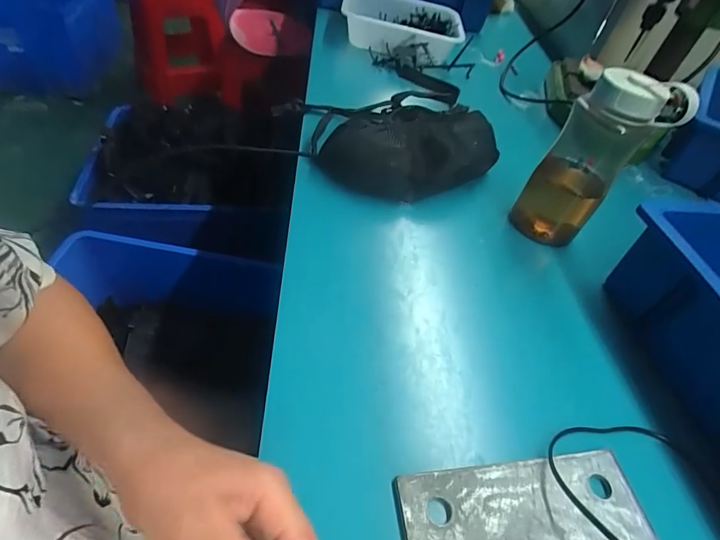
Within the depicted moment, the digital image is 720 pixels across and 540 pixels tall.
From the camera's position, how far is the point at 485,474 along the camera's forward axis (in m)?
0.32

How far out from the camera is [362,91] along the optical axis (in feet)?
2.96

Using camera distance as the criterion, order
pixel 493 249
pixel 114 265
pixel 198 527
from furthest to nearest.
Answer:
pixel 114 265
pixel 493 249
pixel 198 527

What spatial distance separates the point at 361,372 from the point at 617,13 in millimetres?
873

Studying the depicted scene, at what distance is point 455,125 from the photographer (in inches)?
22.87

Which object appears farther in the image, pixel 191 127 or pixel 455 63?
pixel 191 127

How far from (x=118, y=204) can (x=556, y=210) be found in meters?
1.00

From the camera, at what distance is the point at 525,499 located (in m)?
0.31

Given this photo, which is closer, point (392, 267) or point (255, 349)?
point (392, 267)

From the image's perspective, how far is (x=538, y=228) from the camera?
1.765 ft

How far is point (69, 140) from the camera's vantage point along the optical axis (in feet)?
5.83

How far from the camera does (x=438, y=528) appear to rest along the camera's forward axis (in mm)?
291

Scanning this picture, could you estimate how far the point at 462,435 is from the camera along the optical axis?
0.35 m

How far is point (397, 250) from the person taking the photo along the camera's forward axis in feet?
1.56

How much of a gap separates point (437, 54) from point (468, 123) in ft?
1.05

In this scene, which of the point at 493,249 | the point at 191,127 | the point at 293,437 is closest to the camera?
the point at 293,437

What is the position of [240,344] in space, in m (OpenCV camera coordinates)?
(-0.301, 0.189, 1.030)

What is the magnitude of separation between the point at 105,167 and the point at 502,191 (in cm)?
104.0

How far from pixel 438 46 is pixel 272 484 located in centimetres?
84.0

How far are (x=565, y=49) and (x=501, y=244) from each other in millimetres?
600

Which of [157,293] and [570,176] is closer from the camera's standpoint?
[570,176]

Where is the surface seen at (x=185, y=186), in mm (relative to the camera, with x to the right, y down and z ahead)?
(-472, -227, 1108)

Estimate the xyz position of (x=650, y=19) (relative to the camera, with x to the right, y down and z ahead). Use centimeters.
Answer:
(52.1, -44.8, 72.3)
